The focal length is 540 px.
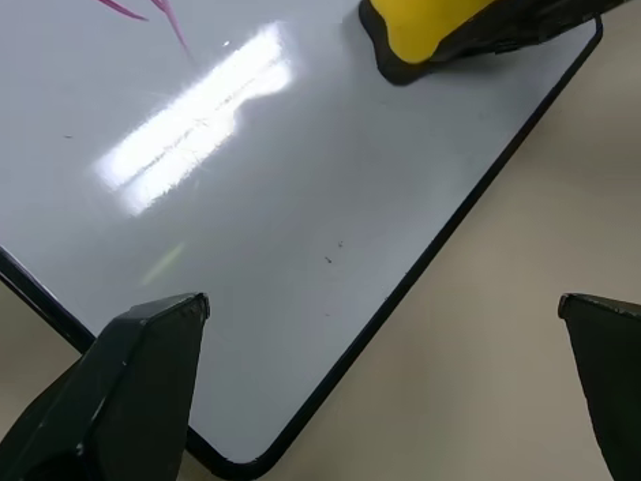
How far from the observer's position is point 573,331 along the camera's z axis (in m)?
0.099

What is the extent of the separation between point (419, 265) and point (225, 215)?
2.84 inches

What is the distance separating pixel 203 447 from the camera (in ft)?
0.458

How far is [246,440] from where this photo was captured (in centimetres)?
14.5

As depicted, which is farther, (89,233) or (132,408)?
(89,233)

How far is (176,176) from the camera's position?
15.7 centimetres

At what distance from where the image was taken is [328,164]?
183 millimetres

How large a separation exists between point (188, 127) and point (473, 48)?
0.347ft

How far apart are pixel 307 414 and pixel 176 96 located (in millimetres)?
102

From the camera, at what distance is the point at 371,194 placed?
18.9 centimetres

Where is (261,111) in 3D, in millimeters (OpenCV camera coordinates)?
(-19, -41, 175)

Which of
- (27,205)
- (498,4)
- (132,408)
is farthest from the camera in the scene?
(498,4)

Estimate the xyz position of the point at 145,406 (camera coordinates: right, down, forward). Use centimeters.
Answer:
(-2.3, 2.2, 7.1)

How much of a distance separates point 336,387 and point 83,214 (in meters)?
0.089

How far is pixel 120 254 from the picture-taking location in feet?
0.473

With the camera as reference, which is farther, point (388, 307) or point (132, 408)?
point (388, 307)

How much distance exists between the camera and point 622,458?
79mm

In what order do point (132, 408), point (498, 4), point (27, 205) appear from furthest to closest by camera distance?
point (498, 4)
point (27, 205)
point (132, 408)

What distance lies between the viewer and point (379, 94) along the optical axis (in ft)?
0.658

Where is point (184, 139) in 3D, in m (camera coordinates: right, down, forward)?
(-0.040, -0.030, 0.161)

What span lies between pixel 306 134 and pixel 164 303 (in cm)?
10.2

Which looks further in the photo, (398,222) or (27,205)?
(398,222)

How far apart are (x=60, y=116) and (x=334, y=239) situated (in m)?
0.086
